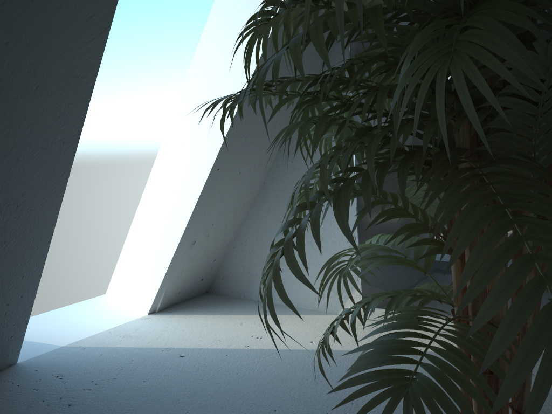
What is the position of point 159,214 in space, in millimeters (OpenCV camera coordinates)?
(-571, 36, 2339)

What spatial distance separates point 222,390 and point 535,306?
1.39 meters

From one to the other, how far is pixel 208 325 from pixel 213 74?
1.15 meters

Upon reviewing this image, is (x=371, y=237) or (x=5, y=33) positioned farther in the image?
(x=371, y=237)

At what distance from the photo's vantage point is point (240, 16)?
1884 mm

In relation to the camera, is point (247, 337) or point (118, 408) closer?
point (118, 408)

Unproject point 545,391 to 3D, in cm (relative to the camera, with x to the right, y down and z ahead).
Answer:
(21, 15, 38)

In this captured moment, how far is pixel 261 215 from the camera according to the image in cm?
252

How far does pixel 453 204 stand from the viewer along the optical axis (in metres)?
0.54

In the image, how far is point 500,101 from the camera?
0.54 metres

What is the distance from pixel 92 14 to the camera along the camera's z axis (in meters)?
1.27

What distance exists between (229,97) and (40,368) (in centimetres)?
160

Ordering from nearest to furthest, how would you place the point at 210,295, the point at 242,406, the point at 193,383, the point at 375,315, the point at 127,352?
the point at 242,406 → the point at 193,383 → the point at 127,352 → the point at 375,315 → the point at 210,295

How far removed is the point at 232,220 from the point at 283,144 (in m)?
0.49

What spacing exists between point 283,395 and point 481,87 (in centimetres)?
135

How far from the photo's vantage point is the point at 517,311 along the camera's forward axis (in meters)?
0.42

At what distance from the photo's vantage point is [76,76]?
135cm

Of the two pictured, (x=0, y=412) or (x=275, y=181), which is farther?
(x=275, y=181)

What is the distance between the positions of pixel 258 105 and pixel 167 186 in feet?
1.98

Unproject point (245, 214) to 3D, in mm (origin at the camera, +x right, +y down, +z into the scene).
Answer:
(-166, 39, 2564)

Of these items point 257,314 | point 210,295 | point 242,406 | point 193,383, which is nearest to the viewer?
point 242,406

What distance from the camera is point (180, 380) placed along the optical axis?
1719 millimetres

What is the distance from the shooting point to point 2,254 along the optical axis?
1.56m
